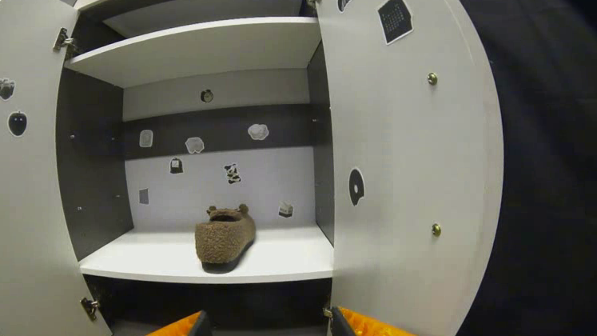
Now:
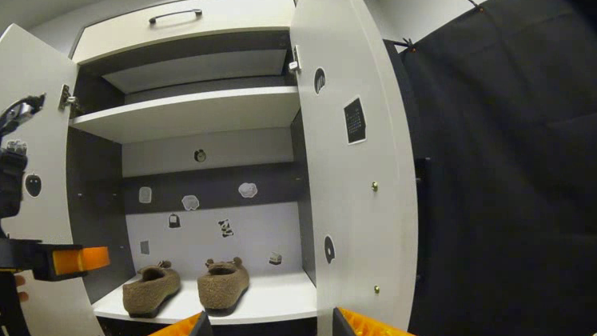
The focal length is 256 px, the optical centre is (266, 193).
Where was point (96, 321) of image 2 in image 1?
[82, 280]
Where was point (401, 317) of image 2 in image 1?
[479, 264]
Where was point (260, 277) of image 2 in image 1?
[268, 229]
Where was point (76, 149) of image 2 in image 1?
[70, 90]
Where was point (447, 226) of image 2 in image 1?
hidden
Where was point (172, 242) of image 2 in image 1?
[173, 189]
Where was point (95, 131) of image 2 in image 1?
[93, 73]
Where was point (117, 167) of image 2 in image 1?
[118, 111]
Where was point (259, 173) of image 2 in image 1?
[271, 114]
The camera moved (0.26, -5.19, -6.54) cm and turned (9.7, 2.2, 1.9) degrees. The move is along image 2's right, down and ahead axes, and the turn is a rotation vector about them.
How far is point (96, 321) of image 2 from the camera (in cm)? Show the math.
In image 1: (82, 280)
Lens distortion: too large to triangulate
Depth ≈ 39.6 cm
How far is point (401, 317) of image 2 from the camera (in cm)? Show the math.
In image 1: (479, 264)
Lens distortion: too large to triangulate
Depth ≈ 15.9 cm
